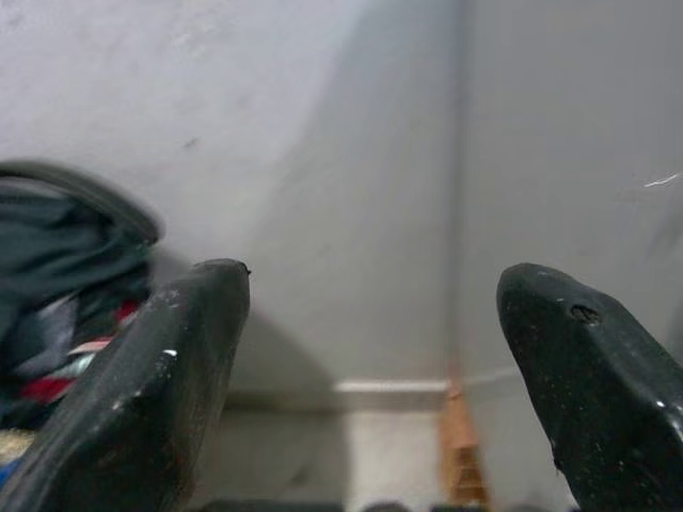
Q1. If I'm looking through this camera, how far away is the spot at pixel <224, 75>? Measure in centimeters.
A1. 59.0

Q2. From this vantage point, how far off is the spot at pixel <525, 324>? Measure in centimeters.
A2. 8.9

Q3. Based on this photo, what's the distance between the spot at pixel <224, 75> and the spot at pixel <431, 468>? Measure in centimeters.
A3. 79.3

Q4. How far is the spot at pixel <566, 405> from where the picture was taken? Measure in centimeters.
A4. 7.4

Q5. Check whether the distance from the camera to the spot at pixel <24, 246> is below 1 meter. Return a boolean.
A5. true

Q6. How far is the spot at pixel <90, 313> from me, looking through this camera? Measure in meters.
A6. 0.522

